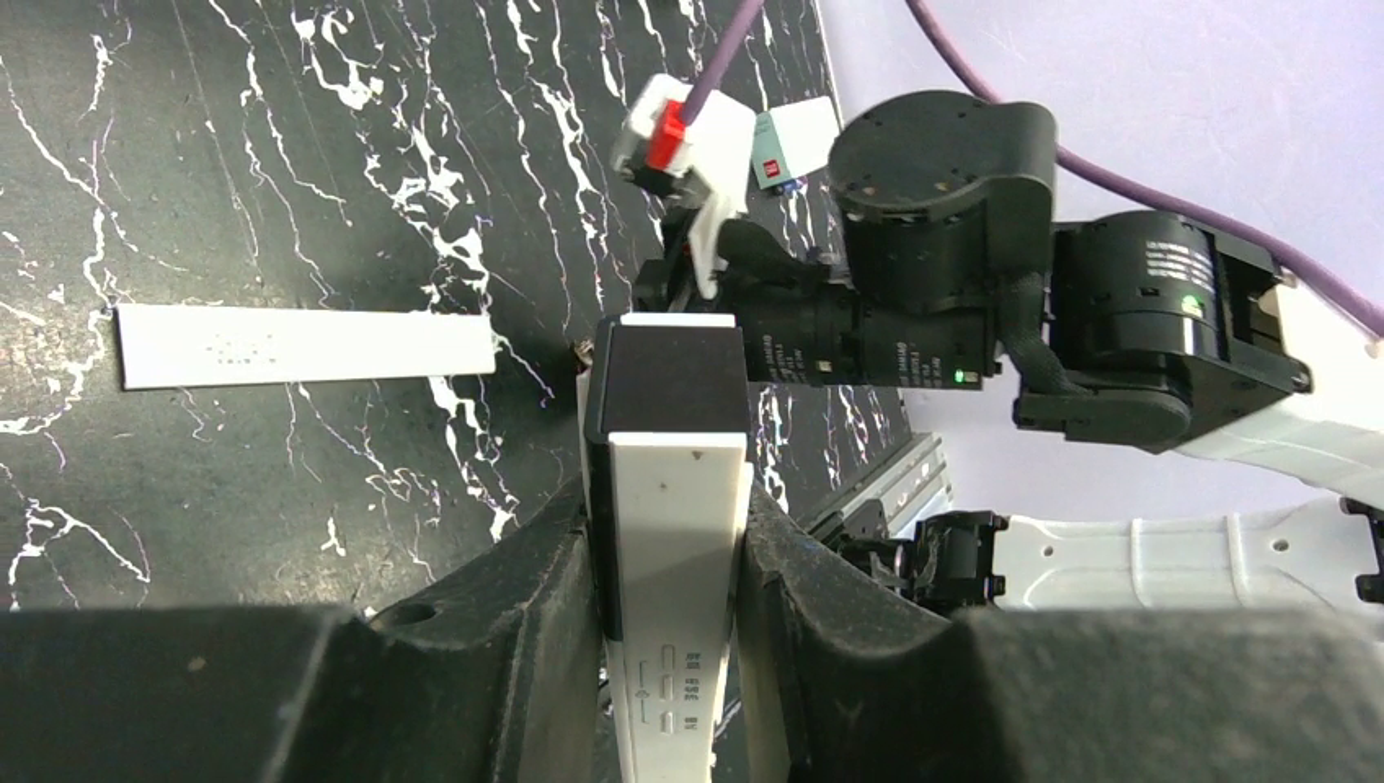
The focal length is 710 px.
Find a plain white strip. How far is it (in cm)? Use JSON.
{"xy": [190, 346], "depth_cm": 24.9}
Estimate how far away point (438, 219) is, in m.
0.338
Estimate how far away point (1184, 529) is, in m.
0.417
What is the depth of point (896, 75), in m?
0.742
